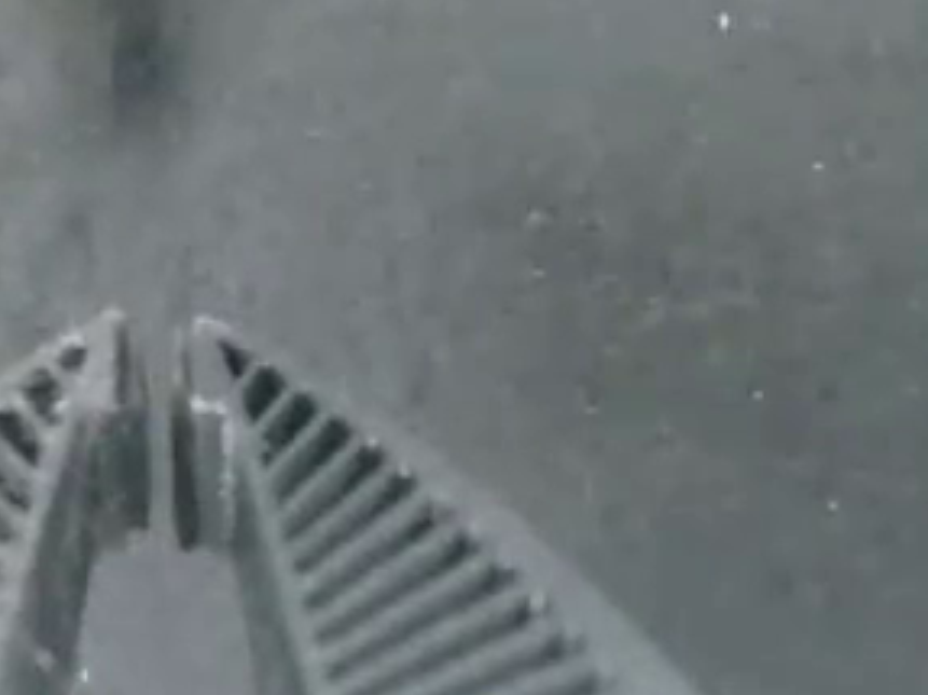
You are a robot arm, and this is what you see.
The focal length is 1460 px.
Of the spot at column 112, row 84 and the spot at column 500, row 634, the spot at column 112, row 84 is lower.
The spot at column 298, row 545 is 2.7 inches above the work surface.
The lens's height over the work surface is 6.9 inches.
